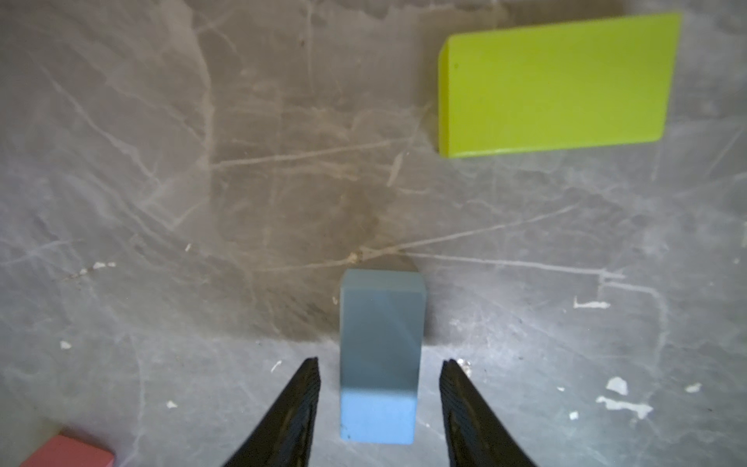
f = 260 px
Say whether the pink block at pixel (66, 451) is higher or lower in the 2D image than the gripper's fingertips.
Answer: The pink block at pixel (66, 451) is lower in the 2D image.
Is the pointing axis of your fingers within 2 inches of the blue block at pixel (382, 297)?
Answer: yep
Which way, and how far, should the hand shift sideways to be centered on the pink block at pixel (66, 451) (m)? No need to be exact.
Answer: Probably 0.14 metres to the left.
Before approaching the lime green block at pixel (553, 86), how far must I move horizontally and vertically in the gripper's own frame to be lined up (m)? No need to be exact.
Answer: It's 0.05 metres to the right and 0.09 metres up in the gripper's frame.
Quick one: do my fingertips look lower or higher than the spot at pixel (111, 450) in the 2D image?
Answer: In the 2D image, the fingertips appear higher than the spot at pixel (111, 450).
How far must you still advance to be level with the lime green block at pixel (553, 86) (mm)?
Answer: I'd say 19 millimetres.
